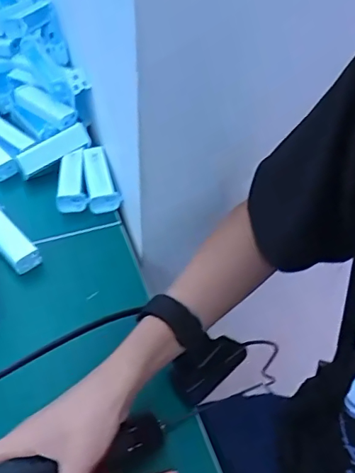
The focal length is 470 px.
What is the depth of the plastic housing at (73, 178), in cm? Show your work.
Endpoints: (69, 153), (74, 213)
True span ≈ 8.0 cm
Span in pixels = √((74 - 69)² + (213 - 153)²) = 60 px
Distance = focal length · true span / span in pixels = 470 · 8.0 / 60 = 62.7 cm
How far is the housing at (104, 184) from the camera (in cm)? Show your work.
Endpoints: (96, 146), (107, 213)
True span ≈ 9.0 cm
Span in pixels = √((107 - 96)² + (213 - 146)²) = 68 px
Distance = focal length · true span / span in pixels = 470 · 9.0 / 68 = 62.2 cm
